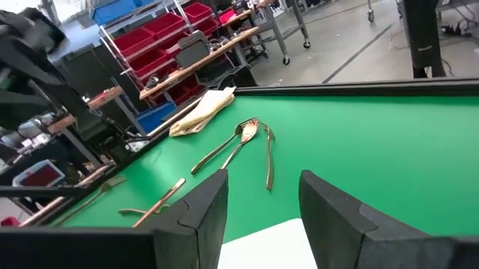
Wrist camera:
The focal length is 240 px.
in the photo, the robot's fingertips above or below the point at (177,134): below
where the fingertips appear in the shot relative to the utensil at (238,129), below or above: below
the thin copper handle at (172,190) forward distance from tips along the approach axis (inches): 10.8
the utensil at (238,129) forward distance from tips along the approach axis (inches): 15.1
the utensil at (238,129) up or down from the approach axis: down
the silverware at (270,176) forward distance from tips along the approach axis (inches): 8.0
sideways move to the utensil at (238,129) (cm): 1.6 left
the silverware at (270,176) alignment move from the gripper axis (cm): 3.1 right, 11.8 down
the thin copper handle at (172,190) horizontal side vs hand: left
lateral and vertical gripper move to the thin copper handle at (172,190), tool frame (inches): 5.2 left, 7.5 down
